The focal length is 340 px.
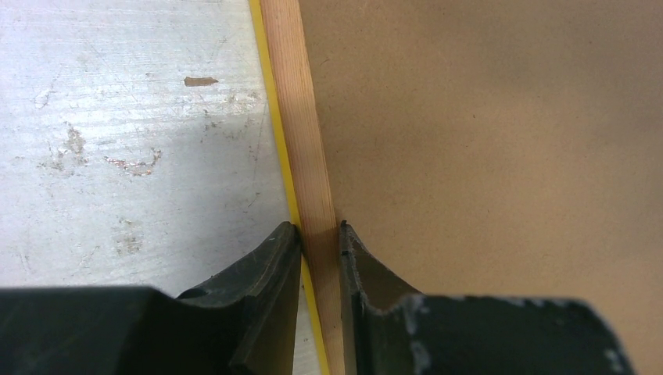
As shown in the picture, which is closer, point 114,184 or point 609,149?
point 114,184

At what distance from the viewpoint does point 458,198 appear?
175 mm

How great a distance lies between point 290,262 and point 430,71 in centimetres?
11.7

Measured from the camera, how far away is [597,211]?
210 millimetres

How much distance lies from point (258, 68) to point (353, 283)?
102 mm

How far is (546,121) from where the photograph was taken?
0.614 feet

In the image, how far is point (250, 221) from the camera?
149mm

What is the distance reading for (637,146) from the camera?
214 mm

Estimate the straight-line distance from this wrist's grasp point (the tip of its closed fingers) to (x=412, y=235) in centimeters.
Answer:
5.1

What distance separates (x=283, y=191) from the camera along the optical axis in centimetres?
15.2

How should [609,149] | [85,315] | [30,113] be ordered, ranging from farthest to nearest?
[609,149], [30,113], [85,315]

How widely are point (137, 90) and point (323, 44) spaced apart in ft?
0.250

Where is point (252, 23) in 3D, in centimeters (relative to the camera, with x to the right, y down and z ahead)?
(-3.2, -6.9, 13.8)

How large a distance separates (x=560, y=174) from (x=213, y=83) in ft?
0.637

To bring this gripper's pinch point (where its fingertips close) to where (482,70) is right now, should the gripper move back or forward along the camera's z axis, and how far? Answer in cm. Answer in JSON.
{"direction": "forward", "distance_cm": 2.0}

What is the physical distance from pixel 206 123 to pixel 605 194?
23.7cm

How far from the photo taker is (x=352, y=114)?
0.151 meters

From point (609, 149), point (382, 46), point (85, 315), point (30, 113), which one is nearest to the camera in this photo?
point (85, 315)

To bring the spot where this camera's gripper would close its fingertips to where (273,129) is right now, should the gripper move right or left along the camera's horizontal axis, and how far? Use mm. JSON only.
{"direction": "left", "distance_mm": 19}

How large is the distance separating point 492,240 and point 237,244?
0.135 m

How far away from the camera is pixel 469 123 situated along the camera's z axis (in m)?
0.171

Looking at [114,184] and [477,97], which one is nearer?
[114,184]

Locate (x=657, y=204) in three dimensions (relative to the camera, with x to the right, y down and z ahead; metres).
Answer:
(0.224, 0.009, 0.228)

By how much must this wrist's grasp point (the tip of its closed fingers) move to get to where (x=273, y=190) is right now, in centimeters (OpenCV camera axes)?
(-2.0, -1.8, 0.1)

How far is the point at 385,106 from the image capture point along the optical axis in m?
0.155

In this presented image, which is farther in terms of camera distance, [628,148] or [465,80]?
[628,148]

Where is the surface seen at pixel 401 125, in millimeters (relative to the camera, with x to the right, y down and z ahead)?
(34, -31, 159)
